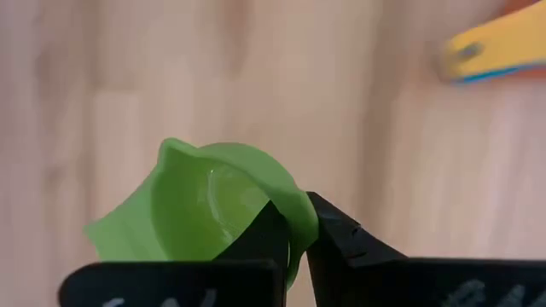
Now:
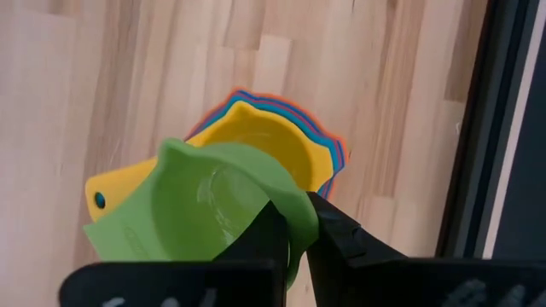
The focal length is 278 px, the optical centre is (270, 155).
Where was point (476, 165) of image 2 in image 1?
out of view
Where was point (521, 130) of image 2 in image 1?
out of view
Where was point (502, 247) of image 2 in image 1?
out of view
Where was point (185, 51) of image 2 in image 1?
out of view
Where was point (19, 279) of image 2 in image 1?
[313, 156]
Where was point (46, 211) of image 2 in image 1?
[336, 93]
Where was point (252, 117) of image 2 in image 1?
out of view
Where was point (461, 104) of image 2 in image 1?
out of view
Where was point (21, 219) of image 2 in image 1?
[313, 102]
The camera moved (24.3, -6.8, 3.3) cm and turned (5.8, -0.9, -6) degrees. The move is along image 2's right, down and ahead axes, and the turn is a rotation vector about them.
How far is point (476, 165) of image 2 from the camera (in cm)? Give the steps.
Same point in image 1: out of view, so can't triangulate
Depth by eye ≈ 18.8 cm
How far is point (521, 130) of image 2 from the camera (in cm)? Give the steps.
Same point in image 1: out of view, so can't triangulate
Depth by eye ≈ 18.7 cm
